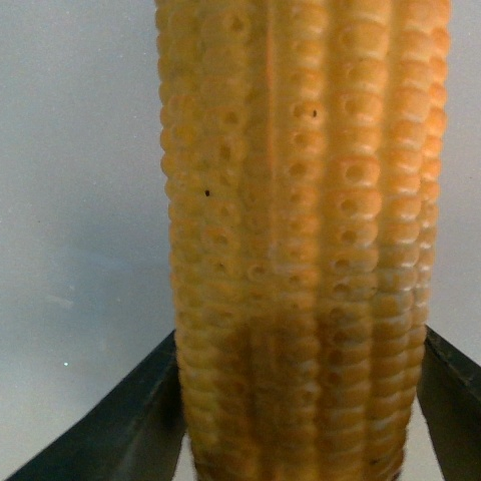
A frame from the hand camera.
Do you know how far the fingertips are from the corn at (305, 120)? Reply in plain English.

5.9 centimeters in a straight line.

